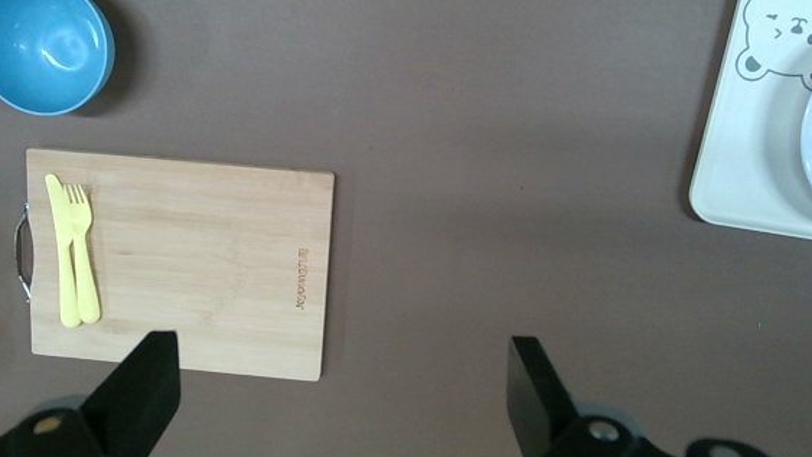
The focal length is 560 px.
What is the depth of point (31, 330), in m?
0.635
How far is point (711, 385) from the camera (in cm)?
63.0
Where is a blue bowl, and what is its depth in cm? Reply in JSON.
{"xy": [43, 48], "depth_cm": 57.3}
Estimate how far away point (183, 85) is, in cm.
59.1
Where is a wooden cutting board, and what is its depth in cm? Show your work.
Pixel: (209, 251)
Endpoints: (33, 253), (326, 276)
Size in pixels = √((326 − 33)² + (276 − 253)²) = 294 px
True size ≈ 32.6 cm
Distance = focal length × true size / size in pixels = 560 × 32.6 / 294 = 62.1 cm
